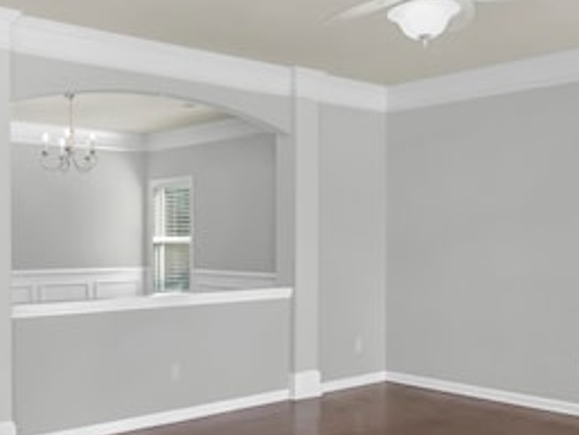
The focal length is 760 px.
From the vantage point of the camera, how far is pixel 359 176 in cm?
675

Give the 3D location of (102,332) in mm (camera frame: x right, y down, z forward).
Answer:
(-1278, 786, 5107)

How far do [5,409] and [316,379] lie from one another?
2.64m

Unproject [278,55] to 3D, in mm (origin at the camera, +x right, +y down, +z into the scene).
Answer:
(-89, -1187, 5662)

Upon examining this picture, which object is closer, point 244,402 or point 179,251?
point 244,402

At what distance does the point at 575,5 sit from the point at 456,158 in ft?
6.90

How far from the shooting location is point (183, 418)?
5476mm

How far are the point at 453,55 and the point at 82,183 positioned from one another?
5414 mm

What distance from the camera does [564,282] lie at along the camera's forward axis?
5780 millimetres

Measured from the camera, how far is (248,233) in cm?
827

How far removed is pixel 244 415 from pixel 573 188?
298cm

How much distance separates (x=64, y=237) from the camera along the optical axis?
934 centimetres

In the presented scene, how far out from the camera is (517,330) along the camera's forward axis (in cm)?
604

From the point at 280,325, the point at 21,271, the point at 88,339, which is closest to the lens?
the point at 88,339

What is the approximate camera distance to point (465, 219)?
6390 mm

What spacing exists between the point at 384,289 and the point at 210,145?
3.01m

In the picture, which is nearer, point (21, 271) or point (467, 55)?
point (467, 55)

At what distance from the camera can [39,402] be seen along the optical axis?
4.74 metres

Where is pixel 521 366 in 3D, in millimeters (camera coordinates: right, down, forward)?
(1820, 1176, 6008)

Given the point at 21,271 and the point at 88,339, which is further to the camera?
the point at 21,271

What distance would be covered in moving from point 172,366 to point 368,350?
80.6 inches

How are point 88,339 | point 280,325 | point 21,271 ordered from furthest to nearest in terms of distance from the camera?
point 21,271, point 280,325, point 88,339

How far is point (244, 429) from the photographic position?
5196 millimetres
